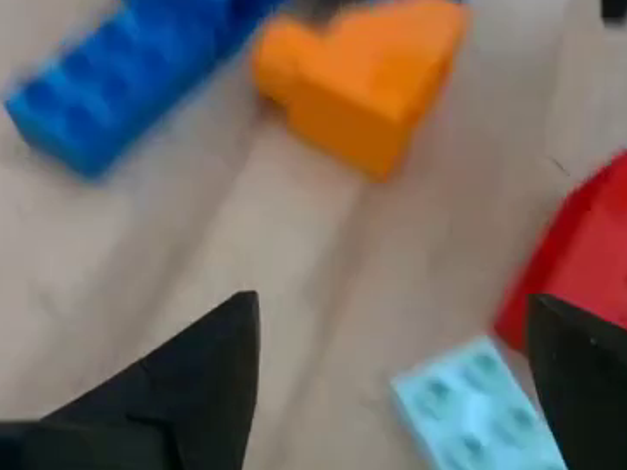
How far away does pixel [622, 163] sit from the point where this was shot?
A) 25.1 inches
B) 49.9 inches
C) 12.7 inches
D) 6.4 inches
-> D)
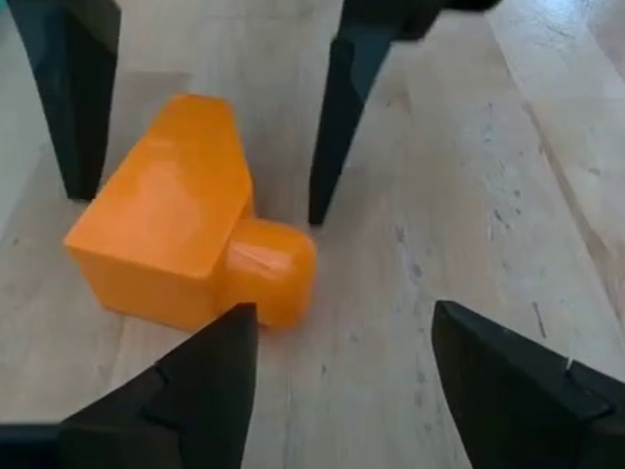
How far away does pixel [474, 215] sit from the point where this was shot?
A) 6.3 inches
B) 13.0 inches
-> A)
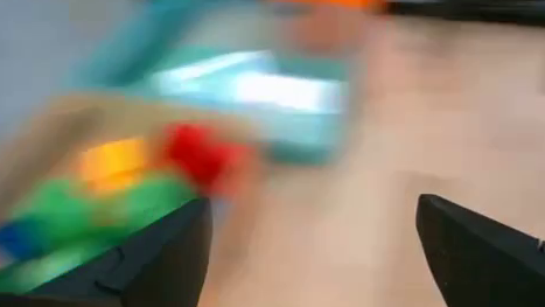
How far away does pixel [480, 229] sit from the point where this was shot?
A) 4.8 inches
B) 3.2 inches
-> B)
